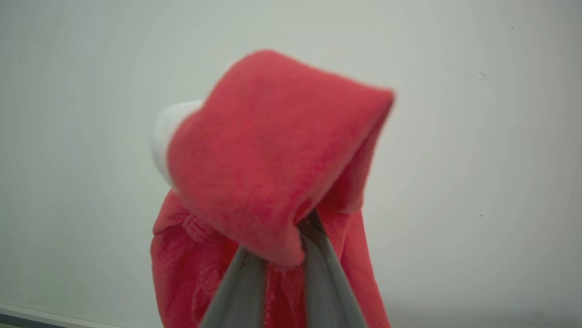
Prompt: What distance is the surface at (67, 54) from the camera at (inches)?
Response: 16.9 inches from the camera.

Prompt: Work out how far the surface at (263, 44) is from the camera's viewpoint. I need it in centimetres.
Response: 41.5 centimetres or so.

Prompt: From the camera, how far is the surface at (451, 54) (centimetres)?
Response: It's roughly 40.0 centimetres from the lens.

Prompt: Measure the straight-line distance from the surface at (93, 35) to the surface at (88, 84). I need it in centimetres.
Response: The distance is about 9.6 centimetres.

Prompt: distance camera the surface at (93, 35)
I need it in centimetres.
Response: Approximately 42.0 centimetres.

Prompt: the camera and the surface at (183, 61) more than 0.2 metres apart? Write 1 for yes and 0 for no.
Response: 1

